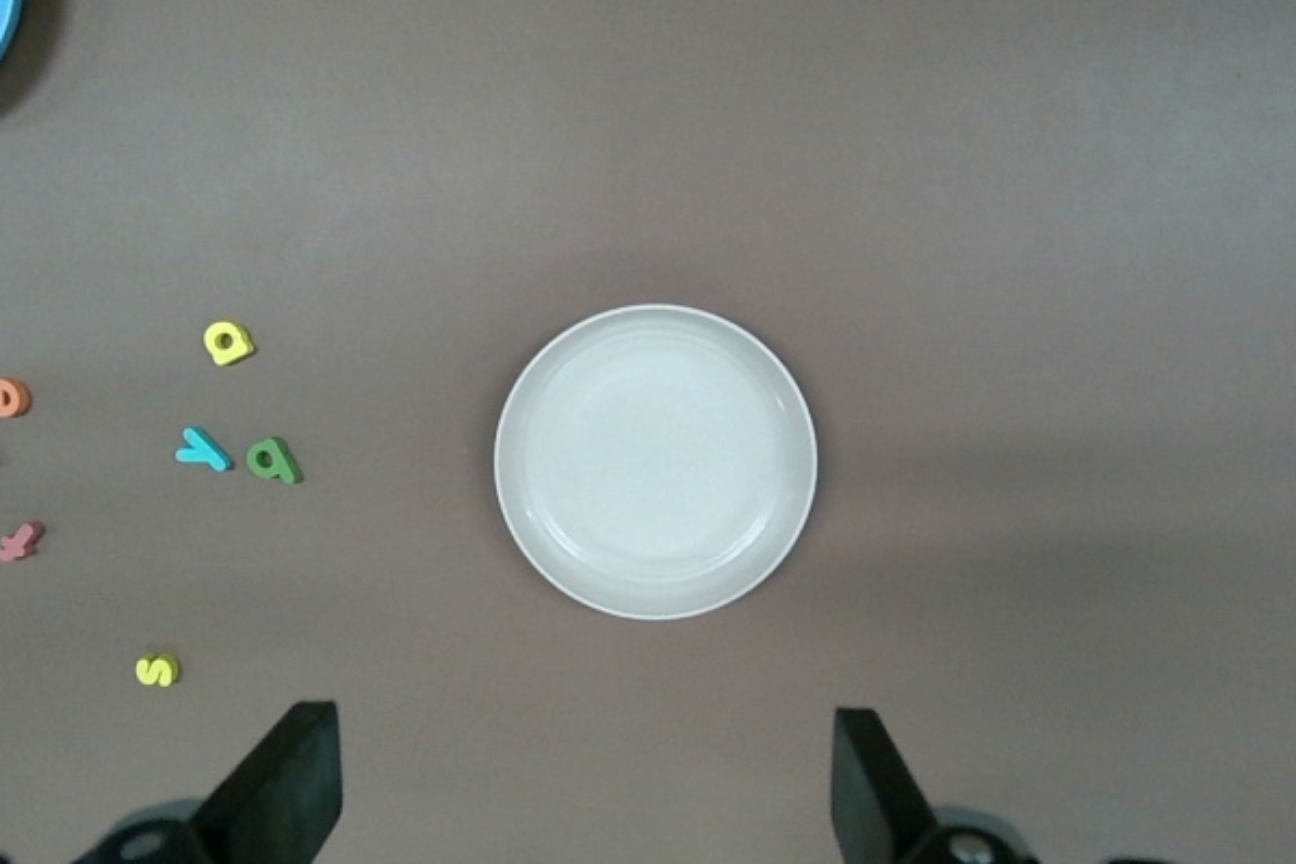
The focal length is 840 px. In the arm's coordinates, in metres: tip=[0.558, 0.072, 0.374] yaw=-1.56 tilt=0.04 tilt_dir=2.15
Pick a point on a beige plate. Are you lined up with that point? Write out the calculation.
Beige plate: pixel (657, 457)
Going straight down, the gripper lands at: (647, 434)
Gap right in the image ≈ 0.007 m
Gap up in the image ≈ -0.015 m
Image right, in the arm's axes = (cos(yaw), sin(yaw)) = (cos(-1.56), sin(-1.56)) = (0.011, -1.000)
Image up, in the arm's axes = (-sin(yaw), cos(yaw)) = (1.000, 0.011)
Move = gap right * image right + gap up * image up = 0.007 * (0.011, -1.000) + (-0.015) * (1.000, 0.011) = (-0.015, -0.007) m
New position = tip + move = (0.558, 0.072) + (-0.015, -0.007) = (0.543, 0.065) m
Length of the move = sqrt((-0.015)^2 + (-0.007)^2) = 0.017 m
Lined up (within 0.02 m)? 0.017 < 0.02, so yes
